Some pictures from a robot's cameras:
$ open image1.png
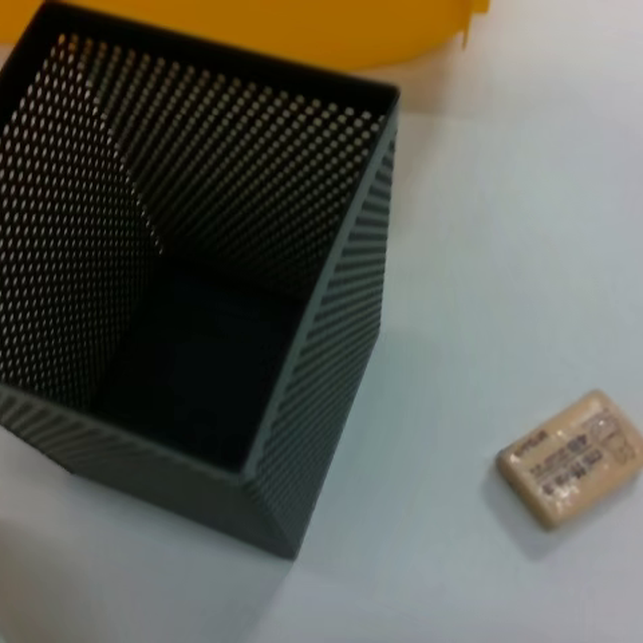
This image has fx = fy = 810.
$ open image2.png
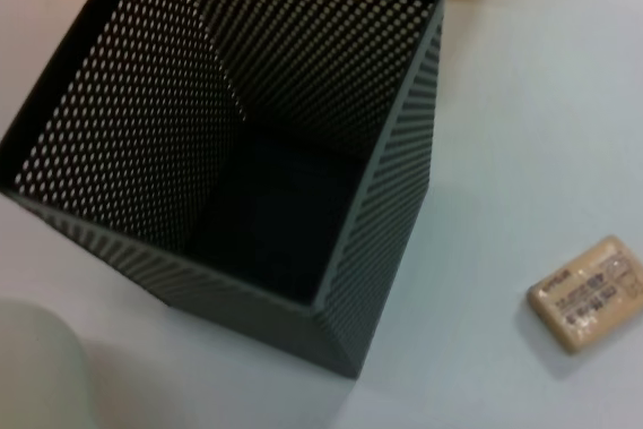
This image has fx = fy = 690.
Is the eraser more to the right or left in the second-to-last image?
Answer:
Right.
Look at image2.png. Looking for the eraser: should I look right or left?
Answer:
Right.
